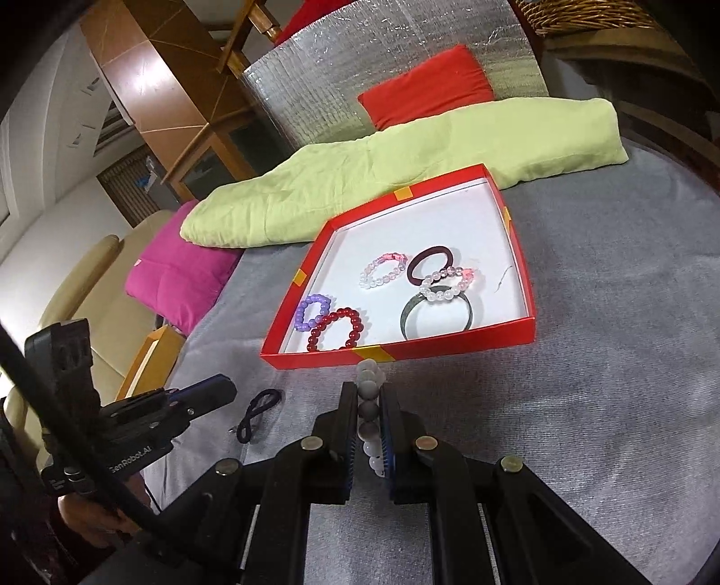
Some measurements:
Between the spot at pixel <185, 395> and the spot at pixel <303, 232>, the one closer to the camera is the spot at pixel <185, 395>.
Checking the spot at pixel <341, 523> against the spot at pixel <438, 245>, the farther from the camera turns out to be the spot at pixel <438, 245>.
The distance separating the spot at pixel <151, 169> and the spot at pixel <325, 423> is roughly 4956 millimeters.
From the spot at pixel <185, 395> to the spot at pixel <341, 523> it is 140 millimeters.
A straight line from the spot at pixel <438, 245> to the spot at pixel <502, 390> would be 165 millimeters long.
